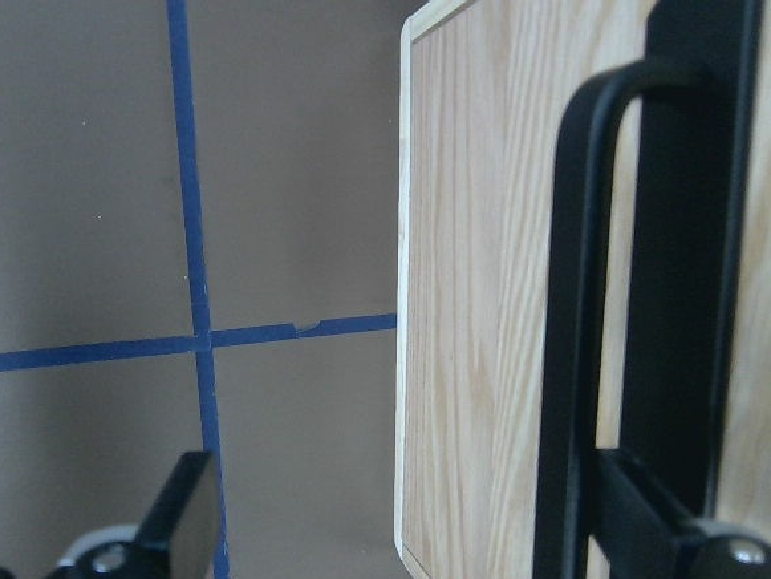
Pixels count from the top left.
From the current fingertip position, the handle seen at 571,332 is reached by moving 0.036m to the right, 0.039m up and 0.013m back.
